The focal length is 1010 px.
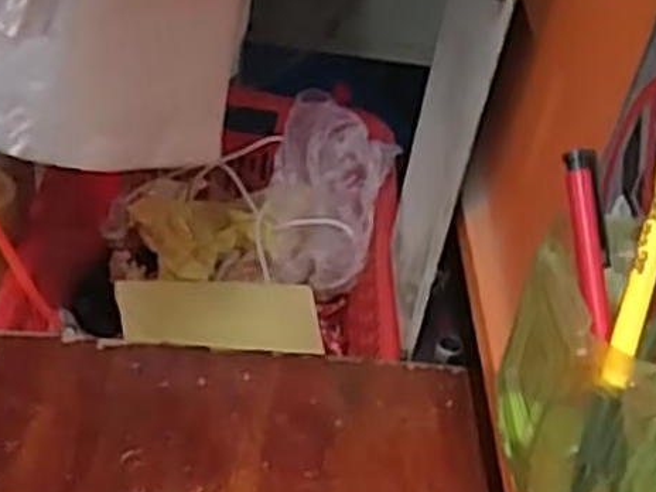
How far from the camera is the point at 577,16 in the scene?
60.5 cm

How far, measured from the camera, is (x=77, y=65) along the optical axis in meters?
0.531

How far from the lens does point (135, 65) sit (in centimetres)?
54.4

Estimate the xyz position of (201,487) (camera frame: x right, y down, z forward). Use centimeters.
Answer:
(-8.4, 16.1, 66.1)

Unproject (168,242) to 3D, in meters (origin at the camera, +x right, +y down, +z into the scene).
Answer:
(-0.168, -0.003, 1.062)

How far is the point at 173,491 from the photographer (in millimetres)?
655

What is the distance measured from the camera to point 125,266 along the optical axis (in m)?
1.073

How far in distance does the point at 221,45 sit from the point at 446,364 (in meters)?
0.336

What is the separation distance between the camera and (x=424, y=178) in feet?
2.871

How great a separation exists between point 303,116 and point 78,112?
55.0 centimetres

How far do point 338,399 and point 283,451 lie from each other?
0.065 meters

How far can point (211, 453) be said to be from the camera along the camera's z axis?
27.14 inches

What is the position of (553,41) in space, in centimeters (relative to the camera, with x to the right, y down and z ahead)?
(13.6, -12.2, 63.2)

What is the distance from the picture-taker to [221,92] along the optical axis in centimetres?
58.7

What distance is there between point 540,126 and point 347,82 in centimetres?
72.7

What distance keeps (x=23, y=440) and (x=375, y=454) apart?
0.244m

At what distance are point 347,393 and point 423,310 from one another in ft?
0.353

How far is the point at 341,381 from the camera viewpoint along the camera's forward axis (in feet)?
2.487
